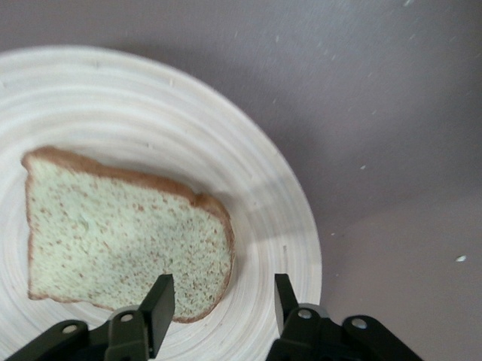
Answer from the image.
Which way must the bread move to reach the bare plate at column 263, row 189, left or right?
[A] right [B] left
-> [A]
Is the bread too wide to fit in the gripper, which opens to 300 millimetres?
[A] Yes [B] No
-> [B]
